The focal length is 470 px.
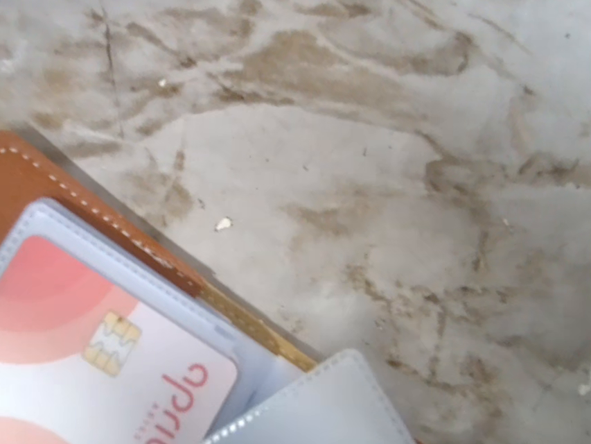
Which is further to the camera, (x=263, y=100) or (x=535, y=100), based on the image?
(x=535, y=100)

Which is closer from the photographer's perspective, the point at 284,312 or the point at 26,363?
the point at 26,363

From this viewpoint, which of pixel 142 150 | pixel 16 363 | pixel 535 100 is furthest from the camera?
pixel 535 100

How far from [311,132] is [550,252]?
0.074 meters

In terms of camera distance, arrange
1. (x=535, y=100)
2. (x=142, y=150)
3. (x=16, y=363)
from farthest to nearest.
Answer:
(x=535, y=100)
(x=142, y=150)
(x=16, y=363)

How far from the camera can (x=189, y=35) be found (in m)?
0.120

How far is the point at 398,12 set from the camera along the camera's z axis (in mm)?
136

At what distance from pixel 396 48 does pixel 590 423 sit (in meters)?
0.110

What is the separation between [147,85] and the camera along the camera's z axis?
115 millimetres

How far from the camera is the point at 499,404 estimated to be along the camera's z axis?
0.422 ft

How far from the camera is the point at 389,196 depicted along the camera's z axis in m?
0.128

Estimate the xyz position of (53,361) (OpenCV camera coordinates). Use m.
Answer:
(-0.051, 0.027, 0.091)

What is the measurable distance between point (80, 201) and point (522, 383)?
0.123 m

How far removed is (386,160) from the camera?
0.424 ft

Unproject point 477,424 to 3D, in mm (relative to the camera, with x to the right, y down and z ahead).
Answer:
(47, 51, 126)

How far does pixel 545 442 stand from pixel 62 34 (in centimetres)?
16.0

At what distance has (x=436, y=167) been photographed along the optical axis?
0.133 m

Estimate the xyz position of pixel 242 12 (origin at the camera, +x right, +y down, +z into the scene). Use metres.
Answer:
(-0.015, -0.050, 0.124)

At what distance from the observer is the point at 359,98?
130mm

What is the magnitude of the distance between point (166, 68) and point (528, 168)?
102 millimetres

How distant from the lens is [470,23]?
0.141m

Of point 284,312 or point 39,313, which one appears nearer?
point 39,313

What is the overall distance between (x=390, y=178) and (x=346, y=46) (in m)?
0.035
